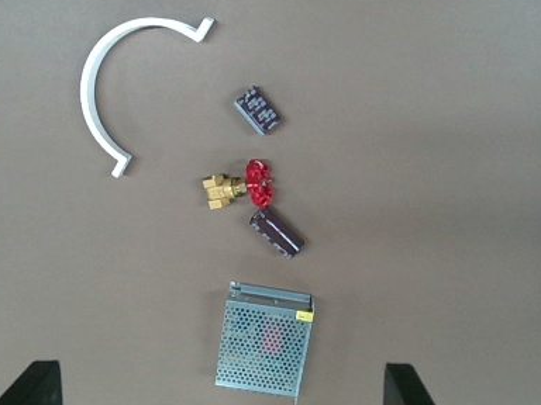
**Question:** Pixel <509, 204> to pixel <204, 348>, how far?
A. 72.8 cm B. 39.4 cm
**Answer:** B

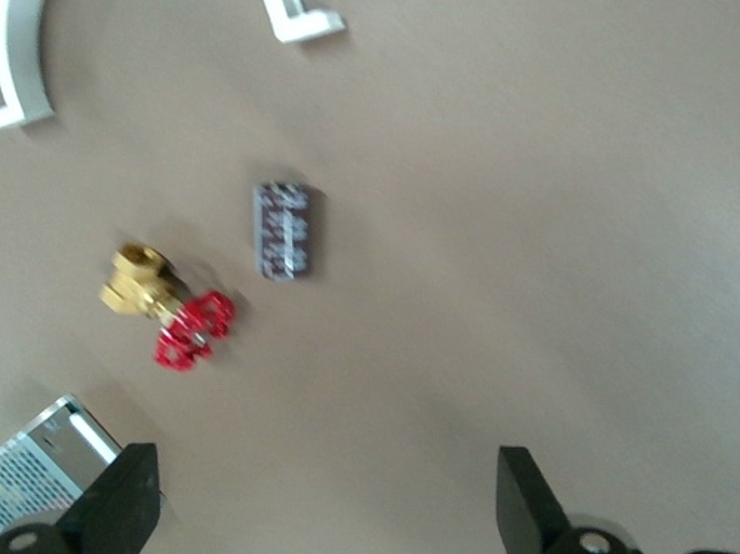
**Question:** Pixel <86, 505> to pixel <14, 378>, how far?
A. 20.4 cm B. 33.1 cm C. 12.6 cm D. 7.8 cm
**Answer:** B

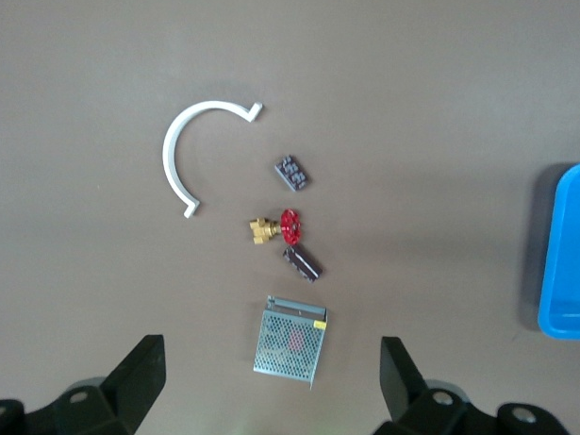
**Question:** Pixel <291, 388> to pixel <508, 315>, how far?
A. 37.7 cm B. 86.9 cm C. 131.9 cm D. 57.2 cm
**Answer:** A

